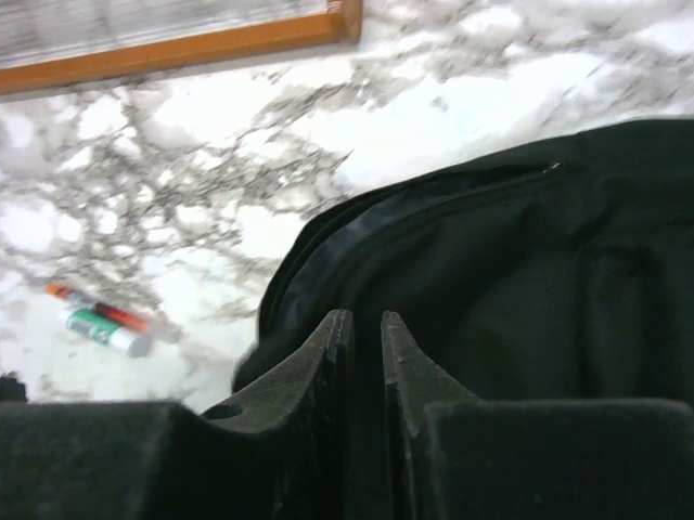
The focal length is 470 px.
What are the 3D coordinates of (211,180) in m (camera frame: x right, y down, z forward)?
(-0.108, -0.064, 0.387)

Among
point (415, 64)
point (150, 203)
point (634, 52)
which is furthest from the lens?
point (150, 203)

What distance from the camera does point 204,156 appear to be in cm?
39.3

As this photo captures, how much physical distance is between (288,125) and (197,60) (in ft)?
0.329

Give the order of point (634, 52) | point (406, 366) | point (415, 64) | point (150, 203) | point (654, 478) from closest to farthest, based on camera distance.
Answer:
point (654, 478), point (406, 366), point (634, 52), point (415, 64), point (150, 203)

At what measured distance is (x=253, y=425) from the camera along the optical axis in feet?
0.211

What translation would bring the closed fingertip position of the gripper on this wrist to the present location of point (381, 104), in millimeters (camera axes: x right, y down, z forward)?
(19, -132, 191)

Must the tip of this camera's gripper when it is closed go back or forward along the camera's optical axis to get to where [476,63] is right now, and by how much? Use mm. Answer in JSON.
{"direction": "forward", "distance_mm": 168}

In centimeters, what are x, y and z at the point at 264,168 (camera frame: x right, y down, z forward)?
(-6.3, -7.1, 37.0)

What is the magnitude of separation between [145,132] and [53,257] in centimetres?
14.2

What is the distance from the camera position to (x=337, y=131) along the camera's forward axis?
1.149 ft

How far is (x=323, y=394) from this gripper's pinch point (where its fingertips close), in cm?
6.0

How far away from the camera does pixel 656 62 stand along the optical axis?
0.900 feet

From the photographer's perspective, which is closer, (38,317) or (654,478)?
(654,478)

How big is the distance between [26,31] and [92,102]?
0.415ft

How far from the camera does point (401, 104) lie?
1.096ft

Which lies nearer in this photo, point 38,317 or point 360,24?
point 360,24

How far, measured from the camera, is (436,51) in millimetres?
329

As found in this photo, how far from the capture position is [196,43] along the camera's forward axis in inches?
15.04

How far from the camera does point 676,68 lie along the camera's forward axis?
0.886ft

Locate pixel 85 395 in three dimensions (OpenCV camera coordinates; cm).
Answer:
(-21.9, 11.4, 40.9)

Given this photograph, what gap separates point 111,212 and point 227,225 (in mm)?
121

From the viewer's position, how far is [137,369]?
39.2 cm

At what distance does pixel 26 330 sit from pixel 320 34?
367 millimetres

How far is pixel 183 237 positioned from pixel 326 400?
327mm

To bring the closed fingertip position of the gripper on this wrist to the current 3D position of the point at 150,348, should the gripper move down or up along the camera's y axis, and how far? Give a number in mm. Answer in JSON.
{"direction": "down", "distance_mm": 51}
